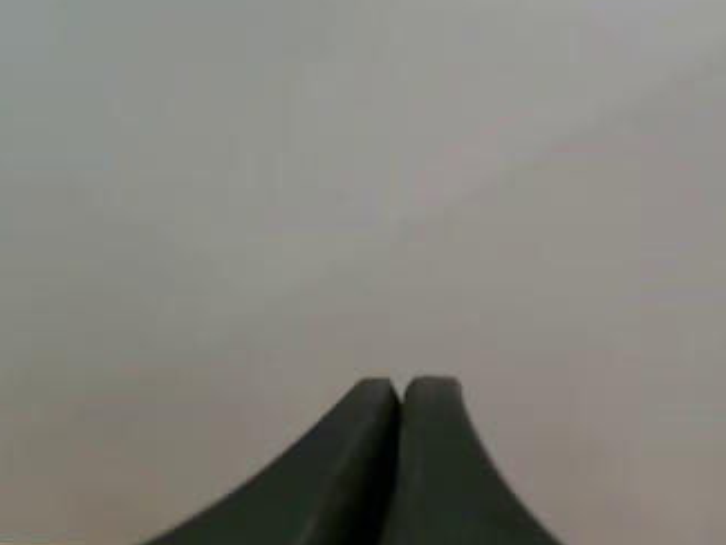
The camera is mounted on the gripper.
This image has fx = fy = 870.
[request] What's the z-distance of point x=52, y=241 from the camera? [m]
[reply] Point x=52, y=241 sits about 0.452 m away.
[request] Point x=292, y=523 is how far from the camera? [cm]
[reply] Around 7.6 cm.
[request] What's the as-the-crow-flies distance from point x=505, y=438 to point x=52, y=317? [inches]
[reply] Around 10.0 in.
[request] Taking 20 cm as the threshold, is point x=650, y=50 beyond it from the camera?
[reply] yep
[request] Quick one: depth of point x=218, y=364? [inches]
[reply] The depth is 19.6 in.
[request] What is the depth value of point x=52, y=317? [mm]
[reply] Depth: 491 mm.
